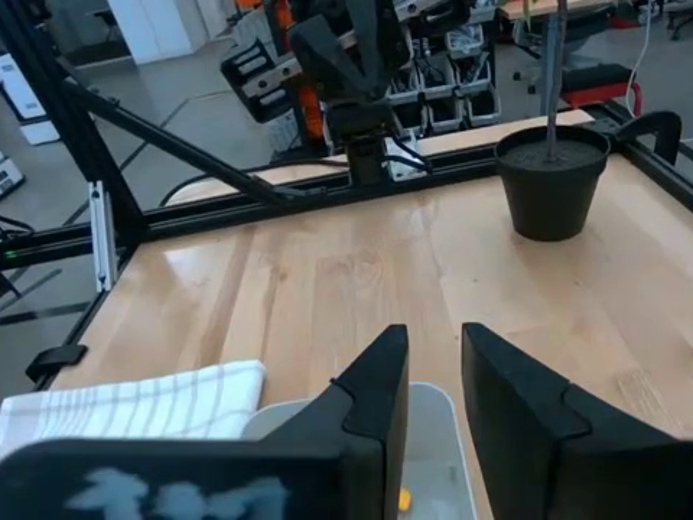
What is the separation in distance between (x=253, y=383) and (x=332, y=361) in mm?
74

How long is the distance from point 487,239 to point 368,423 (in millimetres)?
519

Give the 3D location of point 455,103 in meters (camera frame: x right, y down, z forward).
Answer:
(0.568, -0.813, 2.380)

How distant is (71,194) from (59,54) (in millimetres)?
3475

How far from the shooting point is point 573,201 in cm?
47.6

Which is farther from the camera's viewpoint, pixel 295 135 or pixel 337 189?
pixel 295 135

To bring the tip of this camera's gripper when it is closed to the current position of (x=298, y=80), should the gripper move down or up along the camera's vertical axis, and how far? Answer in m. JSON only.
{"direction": "up", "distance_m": 0.156}

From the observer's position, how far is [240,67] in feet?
1.145

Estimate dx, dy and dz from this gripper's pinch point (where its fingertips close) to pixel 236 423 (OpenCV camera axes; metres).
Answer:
(-0.109, 0.114, 0.278)

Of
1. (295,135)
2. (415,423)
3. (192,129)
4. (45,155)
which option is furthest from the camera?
(45,155)

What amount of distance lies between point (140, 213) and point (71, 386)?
29.8 centimetres

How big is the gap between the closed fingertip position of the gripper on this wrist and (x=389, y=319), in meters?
0.371

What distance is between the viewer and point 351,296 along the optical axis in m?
0.518

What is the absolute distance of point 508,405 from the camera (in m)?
0.071

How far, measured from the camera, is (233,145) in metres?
3.618

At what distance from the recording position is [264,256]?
0.629 meters

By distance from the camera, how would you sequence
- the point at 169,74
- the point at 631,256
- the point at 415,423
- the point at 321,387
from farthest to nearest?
1. the point at 169,74
2. the point at 631,256
3. the point at 321,387
4. the point at 415,423

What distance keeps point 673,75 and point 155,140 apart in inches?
149.58

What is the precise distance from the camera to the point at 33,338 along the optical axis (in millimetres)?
2220

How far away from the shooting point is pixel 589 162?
453 millimetres

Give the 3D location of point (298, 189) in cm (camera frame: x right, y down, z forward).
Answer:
(-7.4, -11.0, 74.0)

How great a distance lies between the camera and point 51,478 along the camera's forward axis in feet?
0.119

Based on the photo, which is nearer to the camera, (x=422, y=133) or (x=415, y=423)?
(x=415, y=423)

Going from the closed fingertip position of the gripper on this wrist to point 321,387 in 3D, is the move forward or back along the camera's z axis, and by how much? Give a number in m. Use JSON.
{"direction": "forward", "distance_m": 0.315}

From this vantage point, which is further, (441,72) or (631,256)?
(441,72)

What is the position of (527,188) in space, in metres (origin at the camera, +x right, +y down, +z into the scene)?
(0.192, -0.076, 0.479)

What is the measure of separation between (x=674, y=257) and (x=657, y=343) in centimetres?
13.0
